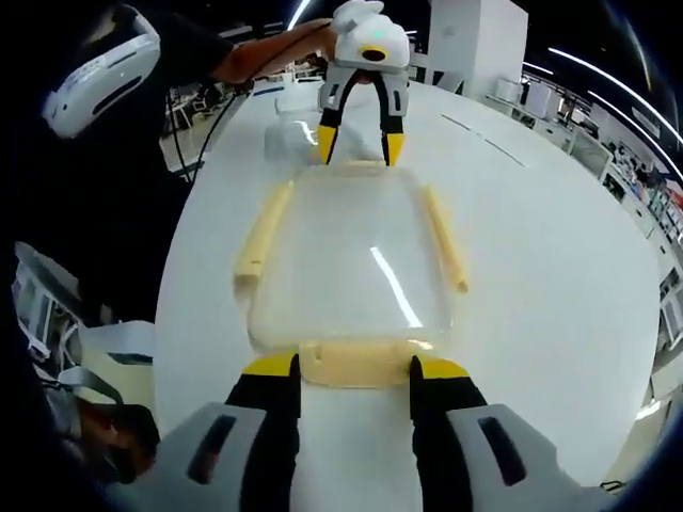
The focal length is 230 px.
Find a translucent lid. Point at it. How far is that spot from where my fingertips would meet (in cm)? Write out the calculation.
Where the fingertips would meet: at (372, 351), depth ≈ 12.8 cm
Translucent lid: at (354, 274), depth ≈ 16.3 cm
Forward = object depth − fingertip depth = 16.3 − 12.8 = 3.5 cm
Right of the fingertips ≈ -1.0 cm
Down from the fingertips ≈ -4.5 cm
Distance = √(forward² + right² + down²) = √(3.5² + (-1.0)² + (-4.5)²) = 5.8 cm
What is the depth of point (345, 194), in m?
0.224
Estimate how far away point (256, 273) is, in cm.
15.8
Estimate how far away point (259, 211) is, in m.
0.211
